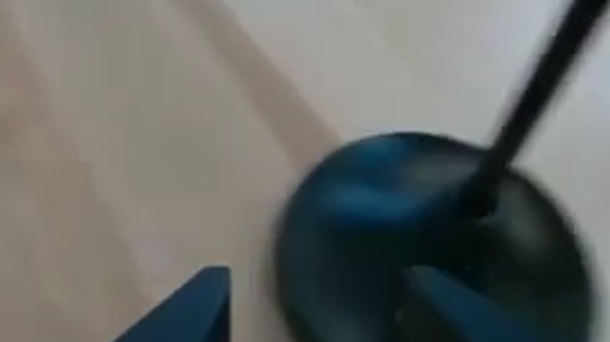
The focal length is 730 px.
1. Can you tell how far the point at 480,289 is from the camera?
13.8 cm
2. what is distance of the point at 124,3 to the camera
20.2 cm
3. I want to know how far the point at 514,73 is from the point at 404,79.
3.2 cm
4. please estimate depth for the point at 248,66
19.3 cm
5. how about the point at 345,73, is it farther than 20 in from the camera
No
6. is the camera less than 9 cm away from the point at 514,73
No
